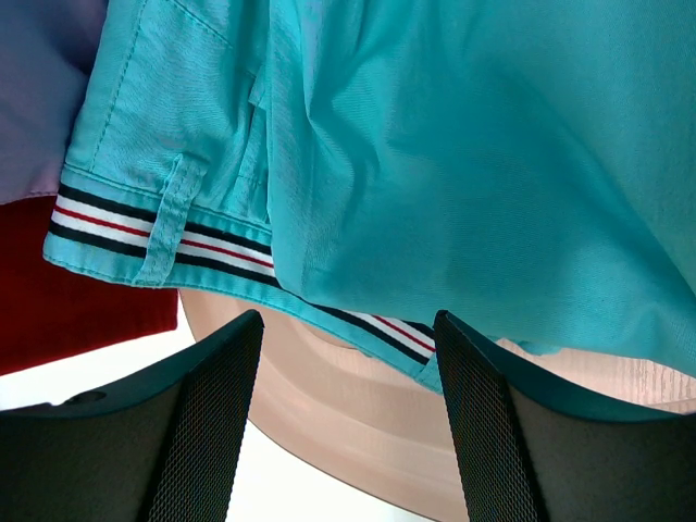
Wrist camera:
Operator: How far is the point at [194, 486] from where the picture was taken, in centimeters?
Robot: Looks like 8.6cm.
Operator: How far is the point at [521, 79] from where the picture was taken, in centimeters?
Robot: Looks like 15.5cm.
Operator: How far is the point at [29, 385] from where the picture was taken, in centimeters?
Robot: Looks like 52.1cm.
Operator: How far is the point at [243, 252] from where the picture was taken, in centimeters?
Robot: Looks like 19.8cm.
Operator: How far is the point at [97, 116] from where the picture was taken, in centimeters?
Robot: Looks like 14.4cm.
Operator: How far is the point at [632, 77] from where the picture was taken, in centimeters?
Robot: Looks like 11.9cm.
